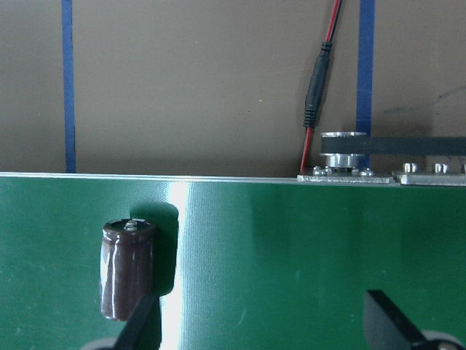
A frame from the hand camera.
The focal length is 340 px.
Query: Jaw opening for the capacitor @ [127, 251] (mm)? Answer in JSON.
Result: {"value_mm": 30}
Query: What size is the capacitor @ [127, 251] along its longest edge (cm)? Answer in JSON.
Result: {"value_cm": 6.0}
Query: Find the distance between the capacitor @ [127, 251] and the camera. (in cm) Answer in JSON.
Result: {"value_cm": 19.4}
